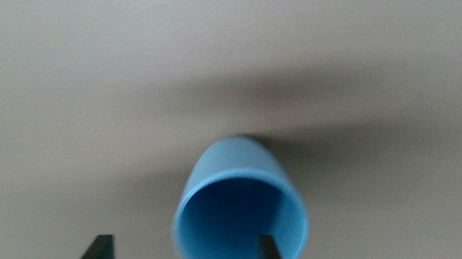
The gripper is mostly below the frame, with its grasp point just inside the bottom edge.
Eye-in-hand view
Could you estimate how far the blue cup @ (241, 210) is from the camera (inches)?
11.0 inches from the camera.
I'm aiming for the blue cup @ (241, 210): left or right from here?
Going by the photo, right.
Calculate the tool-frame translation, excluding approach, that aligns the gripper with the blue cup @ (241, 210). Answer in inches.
Shift 1.5 inches to the right and 0.9 inches down.
